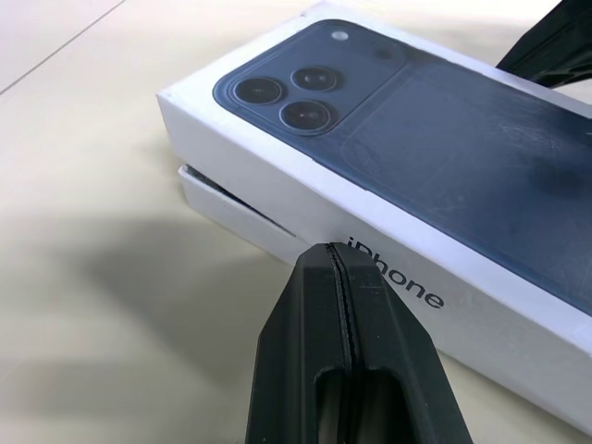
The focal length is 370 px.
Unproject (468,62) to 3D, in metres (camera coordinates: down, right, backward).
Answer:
(-0.060, 0.064, -0.132)

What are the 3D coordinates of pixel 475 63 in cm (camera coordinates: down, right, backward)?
(-5.9, 6.7, -13.2)

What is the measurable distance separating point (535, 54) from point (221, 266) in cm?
13.5

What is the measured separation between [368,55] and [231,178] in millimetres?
67

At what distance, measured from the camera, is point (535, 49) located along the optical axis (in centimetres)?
12.9

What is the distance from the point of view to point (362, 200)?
0.09 metres

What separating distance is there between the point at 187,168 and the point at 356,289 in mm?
78

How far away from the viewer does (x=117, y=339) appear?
0.11 meters

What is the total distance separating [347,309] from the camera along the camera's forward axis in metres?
0.07

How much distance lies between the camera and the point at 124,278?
119 mm

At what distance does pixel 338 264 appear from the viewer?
0.08m

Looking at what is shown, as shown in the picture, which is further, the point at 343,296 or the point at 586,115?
the point at 586,115

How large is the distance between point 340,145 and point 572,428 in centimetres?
10.3

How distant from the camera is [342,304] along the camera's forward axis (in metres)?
0.07

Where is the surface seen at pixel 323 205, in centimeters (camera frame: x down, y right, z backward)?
(-0.4, 0.7, -9.1)

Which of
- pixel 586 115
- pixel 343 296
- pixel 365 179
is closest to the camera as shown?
pixel 343 296

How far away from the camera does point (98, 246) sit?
0.12 m

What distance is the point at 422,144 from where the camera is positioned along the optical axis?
4.00 inches

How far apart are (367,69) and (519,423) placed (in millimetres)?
117

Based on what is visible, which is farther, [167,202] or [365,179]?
[167,202]

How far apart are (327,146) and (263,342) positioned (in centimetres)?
5.5

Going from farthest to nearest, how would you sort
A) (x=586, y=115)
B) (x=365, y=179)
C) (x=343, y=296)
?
(x=586, y=115) → (x=365, y=179) → (x=343, y=296)

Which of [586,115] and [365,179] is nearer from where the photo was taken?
[365,179]
